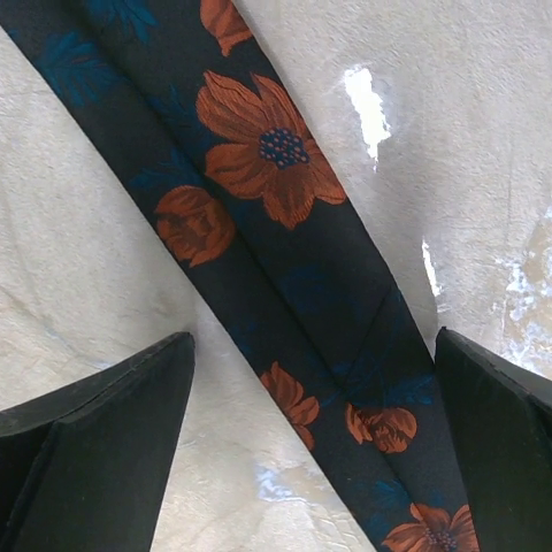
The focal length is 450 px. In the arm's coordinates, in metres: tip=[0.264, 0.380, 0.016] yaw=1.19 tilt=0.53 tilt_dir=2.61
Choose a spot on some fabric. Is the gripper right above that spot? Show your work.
Fabric: pixel (171, 86)
Spot straight below the gripper: (310, 337)
Offset right in the picture ≈ -0.036 m
Offset up in the picture ≈ 0.076 m
Picture right, in the arm's axes = (cos(yaw), sin(yaw)) = (cos(1.19), sin(1.19)) = (0.372, 0.928)
Picture up, in the arm's axes = (-sin(yaw), cos(yaw)) = (-0.928, 0.372)
Move = offset right × picture right + offset up × picture up = -0.036 × (0.372, 0.928) + 0.076 × (-0.928, 0.372) = (-0.084, -0.005) m
New position = tip + move = (0.264, 0.380) + (-0.084, -0.005) = (0.180, 0.375) m
Length of the move = √((-0.084)² + (-0.005)²) = 0.084 m
Lined up (within 0.02 m)? 0.084 ≥ 0.02, so no
